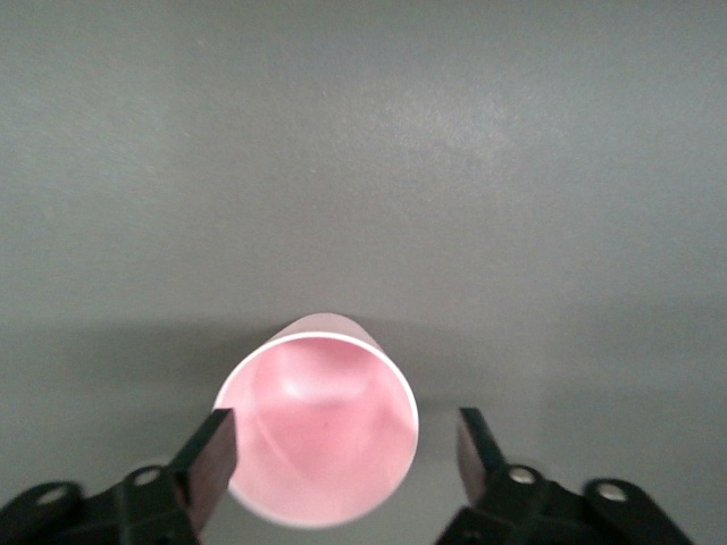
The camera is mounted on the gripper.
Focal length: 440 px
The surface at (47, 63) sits 217 mm from the camera.
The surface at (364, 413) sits 209 mm from the camera.
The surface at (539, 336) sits 251 mm from the camera.
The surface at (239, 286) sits 235 mm from the camera.
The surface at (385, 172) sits 235 mm from the camera.
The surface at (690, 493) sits 268 mm from the camera.
